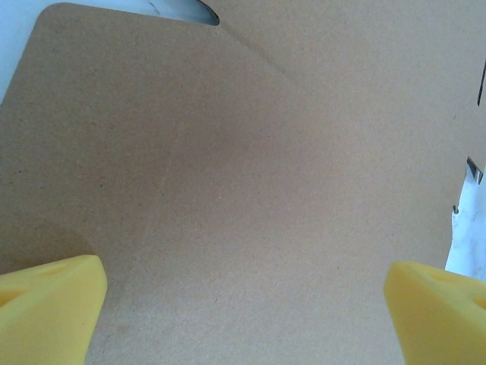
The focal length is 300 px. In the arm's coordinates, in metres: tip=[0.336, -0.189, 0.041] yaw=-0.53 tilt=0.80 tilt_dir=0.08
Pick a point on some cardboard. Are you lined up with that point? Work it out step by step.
Cardboard: pixel (247, 166)
Where the gripper would land if lowered vertically: (194, 249)
Error right in the picture ≈ 0.027 m
Error up in the picture ≈ 0.032 m
Picture right, in the arm's axes = (cos(yaw), sin(yaw)) = (cos(-0.53), sin(-0.53)) = (0.863, -0.506)
Picture up, in the arm's axes = (-sin(yaw), cos(yaw)) = (0.506, 0.863)
Move = error right × picture right + error up × picture up = 0.027 × (0.863, -0.506) + 0.032 × (0.506, 0.863) = (0.039, 0.014) m
Goal = tip + move = (0.336, -0.189) + (0.039, 0.014) = (0.375, -0.175) m
Length of the move = √(0.039² + 0.014²) = 0.041 m
Lined up (within 0.02 m)? 0.041 ≥ 0.02, so no
